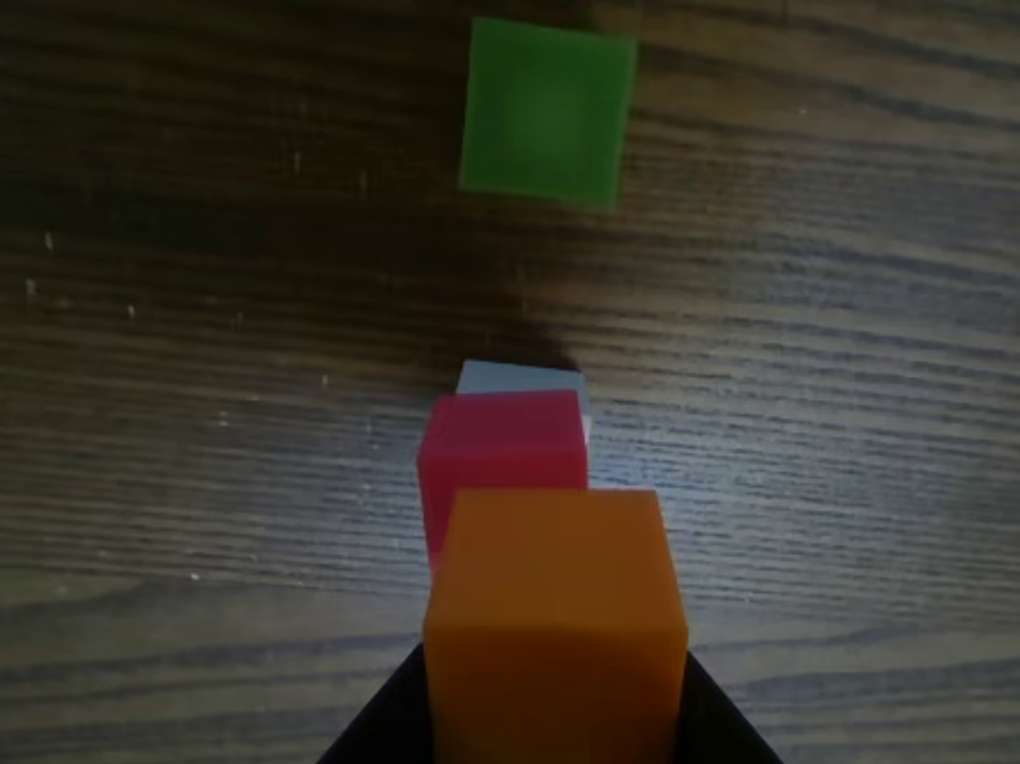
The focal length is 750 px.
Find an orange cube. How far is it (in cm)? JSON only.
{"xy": [558, 645], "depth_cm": 7.8}
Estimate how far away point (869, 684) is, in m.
0.194
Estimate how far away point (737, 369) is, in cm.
16.3
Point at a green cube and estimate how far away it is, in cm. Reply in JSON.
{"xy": [546, 104], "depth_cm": 11.7}
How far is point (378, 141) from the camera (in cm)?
14.5
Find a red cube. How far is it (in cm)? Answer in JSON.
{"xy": [505, 456], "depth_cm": 11.1}
